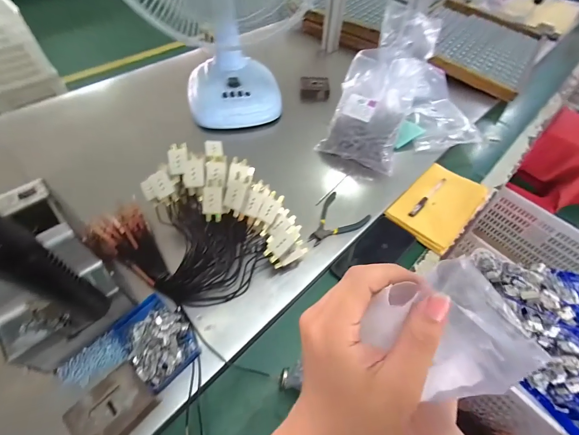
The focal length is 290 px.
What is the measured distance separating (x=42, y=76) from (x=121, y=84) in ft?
4.695

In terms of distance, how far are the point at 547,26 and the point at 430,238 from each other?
1179mm

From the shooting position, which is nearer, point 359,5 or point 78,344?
point 78,344

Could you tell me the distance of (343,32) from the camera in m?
0.984

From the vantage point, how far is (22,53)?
1591 mm

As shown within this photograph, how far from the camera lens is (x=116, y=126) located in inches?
32.25

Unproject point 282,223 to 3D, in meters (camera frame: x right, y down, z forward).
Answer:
(-0.010, 0.010, 0.456)

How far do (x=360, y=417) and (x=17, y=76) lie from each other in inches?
92.63

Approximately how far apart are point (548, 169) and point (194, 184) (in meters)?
1.592

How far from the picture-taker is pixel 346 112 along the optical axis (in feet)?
2.001

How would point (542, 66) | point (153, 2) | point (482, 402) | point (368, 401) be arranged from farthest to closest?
point (542, 66)
point (482, 402)
point (153, 2)
point (368, 401)

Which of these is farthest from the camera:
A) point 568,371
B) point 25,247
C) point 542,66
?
point 542,66

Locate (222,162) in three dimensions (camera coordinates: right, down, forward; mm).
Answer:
(-102, -84, 435)

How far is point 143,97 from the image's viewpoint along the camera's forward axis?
83.5 centimetres

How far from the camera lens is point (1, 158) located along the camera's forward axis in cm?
64.6

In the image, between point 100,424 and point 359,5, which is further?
point 359,5

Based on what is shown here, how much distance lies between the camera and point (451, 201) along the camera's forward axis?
59.5cm

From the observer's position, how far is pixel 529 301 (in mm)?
817

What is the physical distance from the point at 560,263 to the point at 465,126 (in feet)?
3.466

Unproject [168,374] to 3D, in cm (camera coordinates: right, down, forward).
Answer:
(-15.2, 19.7, 36.3)

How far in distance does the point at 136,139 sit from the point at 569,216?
243.2 centimetres

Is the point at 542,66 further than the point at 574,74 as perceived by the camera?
Yes

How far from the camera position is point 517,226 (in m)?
1.364
